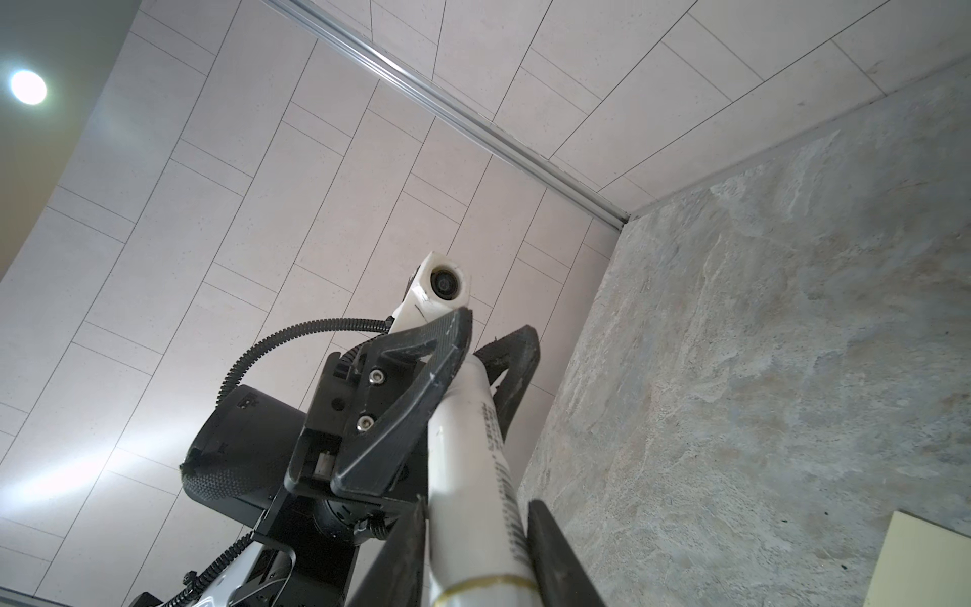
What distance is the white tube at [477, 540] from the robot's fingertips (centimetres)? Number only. 1.8
